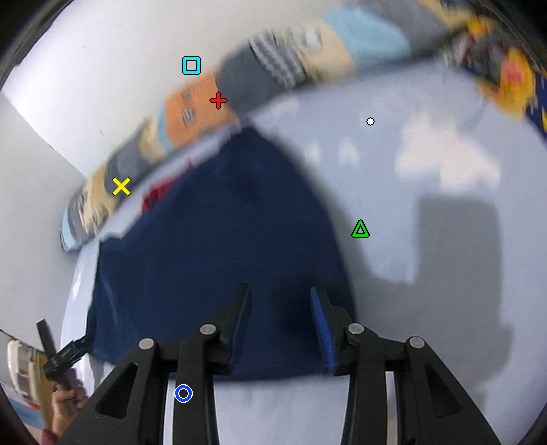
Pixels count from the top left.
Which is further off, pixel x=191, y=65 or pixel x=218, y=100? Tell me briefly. The farther one is pixel x=191, y=65.
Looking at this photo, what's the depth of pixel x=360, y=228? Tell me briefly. The camera is 16.4 cm from pixel x=360, y=228.
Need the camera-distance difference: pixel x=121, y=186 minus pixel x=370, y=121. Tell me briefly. 27.6 cm, approximately.
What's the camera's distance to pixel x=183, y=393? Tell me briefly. Roughly 4.5 cm.
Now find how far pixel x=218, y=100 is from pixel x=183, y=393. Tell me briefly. They're about 46.4 cm apart.
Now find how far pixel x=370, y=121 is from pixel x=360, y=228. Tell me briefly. I get 15.8 cm.
